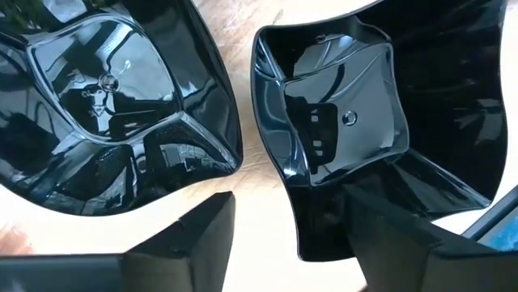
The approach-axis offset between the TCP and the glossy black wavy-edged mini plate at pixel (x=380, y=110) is 2.9 cm.
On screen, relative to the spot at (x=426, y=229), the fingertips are higher.
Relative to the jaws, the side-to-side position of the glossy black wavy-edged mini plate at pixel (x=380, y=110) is 4.8 cm right.
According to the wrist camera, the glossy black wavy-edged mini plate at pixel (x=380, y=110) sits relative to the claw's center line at 2.9 cm up.
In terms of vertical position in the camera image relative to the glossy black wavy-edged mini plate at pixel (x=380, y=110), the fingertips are further down.
